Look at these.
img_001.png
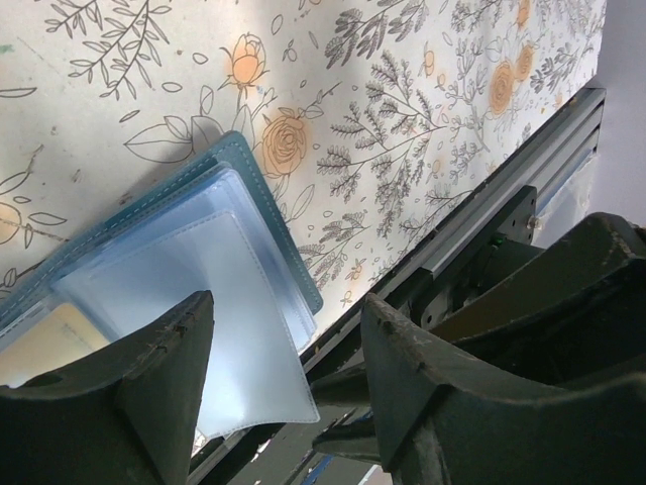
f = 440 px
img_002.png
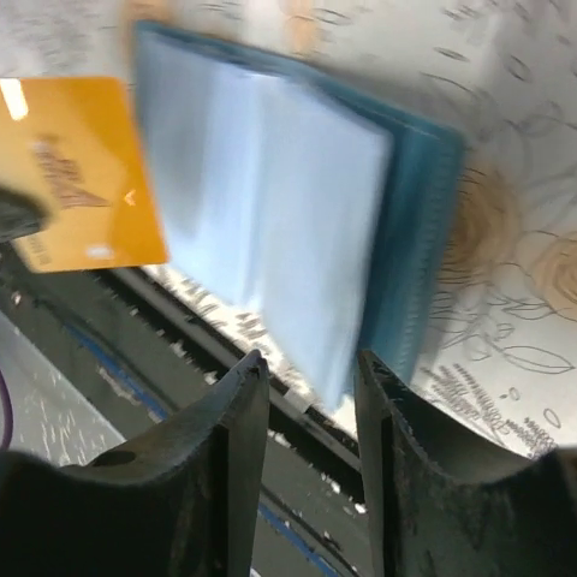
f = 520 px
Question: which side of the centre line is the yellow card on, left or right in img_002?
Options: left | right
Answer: left

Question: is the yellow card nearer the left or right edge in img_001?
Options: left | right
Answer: left

